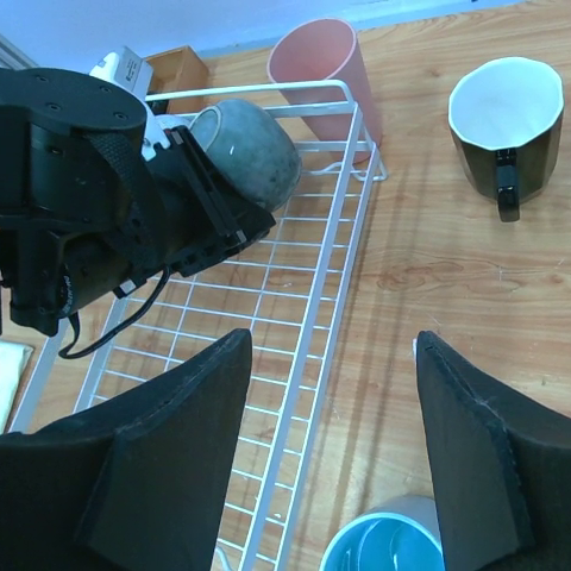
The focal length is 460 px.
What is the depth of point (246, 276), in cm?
51.0
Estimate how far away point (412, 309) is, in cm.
43.0
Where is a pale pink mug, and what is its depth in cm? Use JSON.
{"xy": [320, 50], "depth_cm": 44.6}
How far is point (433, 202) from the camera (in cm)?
46.3
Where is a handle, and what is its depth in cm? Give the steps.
Location: (504, 157)
Edges: (506, 149), (509, 221)
Span in pixels = √((509 − 506)² + (221 − 149)²) = 72 px
True span ≈ 5.3 cm
Depth = focal length × true span ÷ span in pixels = 460 × 5.3 ÷ 72 = 33.9 cm
